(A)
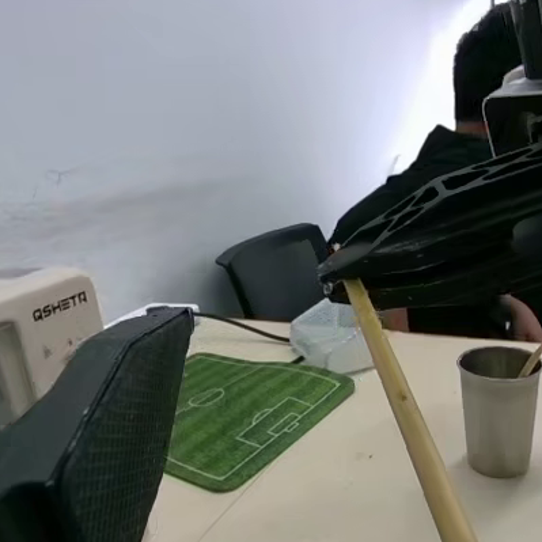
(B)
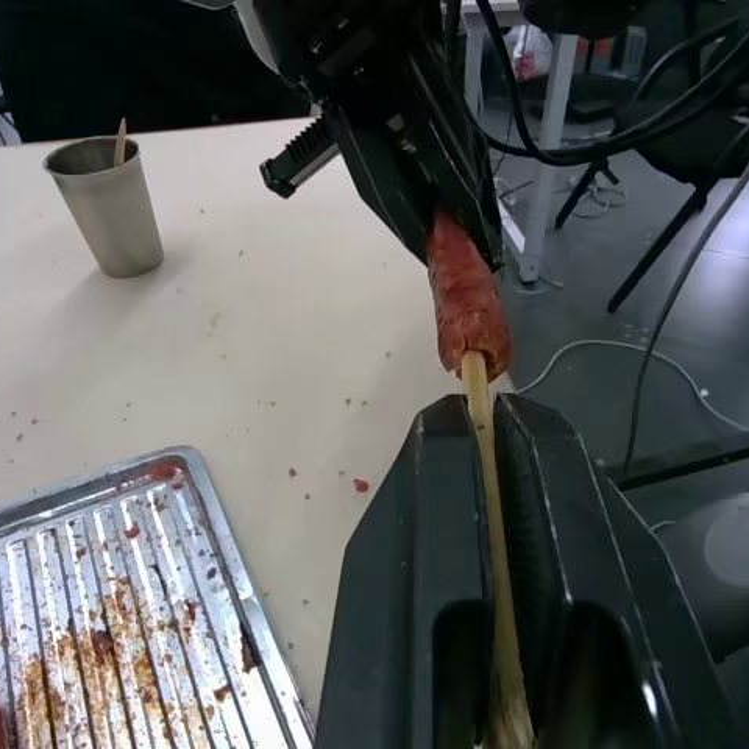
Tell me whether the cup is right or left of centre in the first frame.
right
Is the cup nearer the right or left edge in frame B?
left
